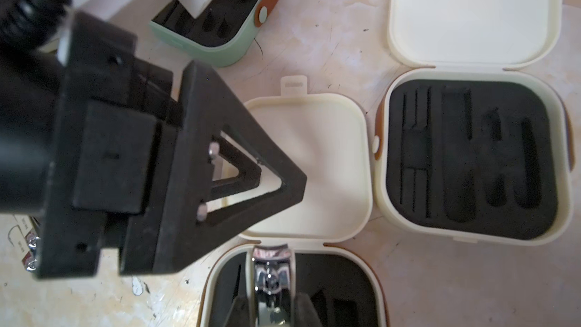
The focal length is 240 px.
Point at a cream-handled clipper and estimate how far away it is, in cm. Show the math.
Position in the image: (271, 261)
Edge pixels: (251, 321), (292, 320)
Size in the image = √((292 - 251)² + (321 - 320)²) = 41 px
Actual size ≈ 1.5 cm
Distance = focal length · actual size / size in the image = 240 · 1.5 / 41 = 8.8 cm
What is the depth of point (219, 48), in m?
0.198
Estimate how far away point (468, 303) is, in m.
0.152
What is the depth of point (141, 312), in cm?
17.9
